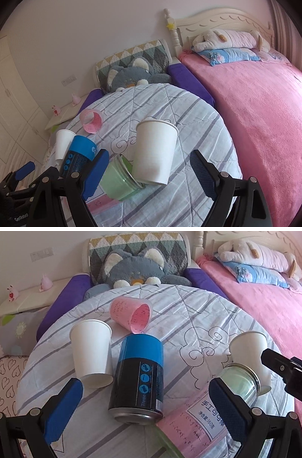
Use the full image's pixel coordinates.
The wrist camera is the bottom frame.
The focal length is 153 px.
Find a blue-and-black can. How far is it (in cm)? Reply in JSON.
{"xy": [139, 378], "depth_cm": 16.3}
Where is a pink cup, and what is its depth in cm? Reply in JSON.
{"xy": [132, 317], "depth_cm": 27.1}
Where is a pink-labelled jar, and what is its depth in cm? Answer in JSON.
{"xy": [200, 422], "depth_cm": 11.9}
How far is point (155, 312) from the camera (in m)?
0.34
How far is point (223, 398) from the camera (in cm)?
8.2
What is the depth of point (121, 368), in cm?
18.0
